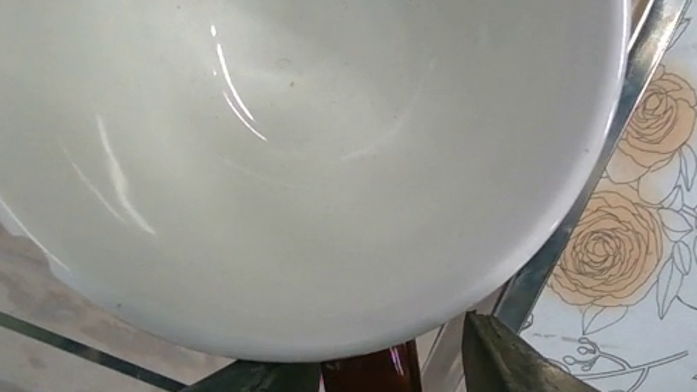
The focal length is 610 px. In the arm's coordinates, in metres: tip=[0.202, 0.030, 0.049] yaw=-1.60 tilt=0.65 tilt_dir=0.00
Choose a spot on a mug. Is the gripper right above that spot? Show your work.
Mug: pixel (265, 120)
Going straight down, the gripper lands at: (389, 330)
Error right in the image ≈ -0.027 m
Error up in the image ≈ 0.050 m
Image right, in the arm's axes = (cos(yaw), sin(yaw)) = (cos(-1.60), sin(-1.60)) = (-0.029, -1.000)
Image up, in the arm's axes = (-sin(yaw), cos(yaw)) = (1.000, -0.029)
Move = error right × image right + error up × image up = -0.027 × (-0.029, -1.000) + 0.050 × (1.000, -0.029) = (0.051, 0.026) m
New position = tip + move = (0.202, 0.030) + (0.051, 0.026) = (0.253, 0.056) m
Length of the move = √(0.051² + 0.026²) = 0.057 m
Lined up (within 0.02 m)? 0.057 ≥ 0.02, so no
